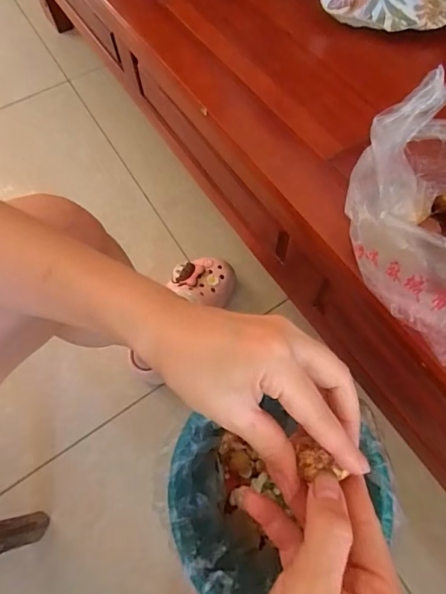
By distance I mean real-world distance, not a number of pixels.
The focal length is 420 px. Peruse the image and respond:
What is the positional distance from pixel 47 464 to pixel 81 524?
10.1 centimetres

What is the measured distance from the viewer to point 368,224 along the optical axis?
309 millimetres

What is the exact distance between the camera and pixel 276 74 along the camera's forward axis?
504 mm

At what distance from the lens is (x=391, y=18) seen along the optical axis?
520mm

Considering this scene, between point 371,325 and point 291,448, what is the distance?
0.257 metres

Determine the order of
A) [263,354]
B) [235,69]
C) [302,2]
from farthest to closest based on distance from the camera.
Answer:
[302,2] > [235,69] > [263,354]

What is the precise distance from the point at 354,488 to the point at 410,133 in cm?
24.6

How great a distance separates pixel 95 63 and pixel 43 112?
8.66 inches

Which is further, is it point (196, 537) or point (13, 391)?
point (13, 391)

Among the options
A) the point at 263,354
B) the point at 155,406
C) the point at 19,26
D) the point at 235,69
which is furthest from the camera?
the point at 19,26

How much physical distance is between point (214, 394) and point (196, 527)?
336 millimetres

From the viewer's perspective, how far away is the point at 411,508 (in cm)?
69.9

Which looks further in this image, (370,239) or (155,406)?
(155,406)

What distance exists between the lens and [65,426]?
76.1 cm

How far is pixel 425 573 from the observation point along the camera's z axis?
68.4 cm

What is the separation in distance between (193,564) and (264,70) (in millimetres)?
558

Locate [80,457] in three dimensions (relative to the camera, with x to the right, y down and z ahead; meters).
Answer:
(-0.223, 0.233, 0.751)

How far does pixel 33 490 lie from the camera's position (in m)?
0.735

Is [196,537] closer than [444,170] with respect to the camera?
No

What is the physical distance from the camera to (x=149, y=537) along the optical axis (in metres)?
0.710

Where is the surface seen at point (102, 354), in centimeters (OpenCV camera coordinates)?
(-20.7, 8.0, 77.7)

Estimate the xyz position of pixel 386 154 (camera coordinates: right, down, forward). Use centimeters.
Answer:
(13.0, -11.7, 31.3)

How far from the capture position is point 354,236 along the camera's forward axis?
33.6 cm
